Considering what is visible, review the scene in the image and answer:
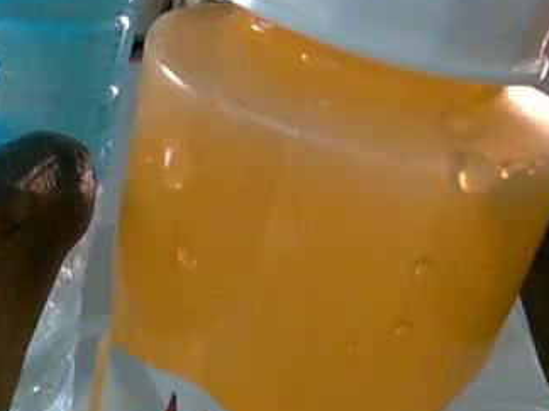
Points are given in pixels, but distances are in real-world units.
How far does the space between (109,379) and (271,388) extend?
27 mm

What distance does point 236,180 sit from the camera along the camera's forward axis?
0.233 feet

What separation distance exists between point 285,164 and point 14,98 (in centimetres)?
6.5

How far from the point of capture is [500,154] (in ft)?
0.233

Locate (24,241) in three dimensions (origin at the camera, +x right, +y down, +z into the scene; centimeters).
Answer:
(-2.9, 0.4, 7.9)

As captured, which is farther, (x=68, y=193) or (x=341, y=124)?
(x=68, y=193)

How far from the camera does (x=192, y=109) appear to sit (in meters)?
0.071

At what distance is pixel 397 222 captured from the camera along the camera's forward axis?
0.070 meters

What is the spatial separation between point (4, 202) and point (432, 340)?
5.1 centimetres

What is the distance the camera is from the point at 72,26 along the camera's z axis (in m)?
0.114

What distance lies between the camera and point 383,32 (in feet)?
0.219

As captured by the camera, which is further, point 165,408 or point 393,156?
point 165,408

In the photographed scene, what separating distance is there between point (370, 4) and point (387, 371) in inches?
1.68

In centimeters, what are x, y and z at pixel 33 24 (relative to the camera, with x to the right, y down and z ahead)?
(-4.0, -3.0, 10.9)

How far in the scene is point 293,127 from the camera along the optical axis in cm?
6.6

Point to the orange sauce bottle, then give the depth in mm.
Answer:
[339, 224], 71 mm

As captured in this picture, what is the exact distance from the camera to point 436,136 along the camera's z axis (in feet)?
0.228
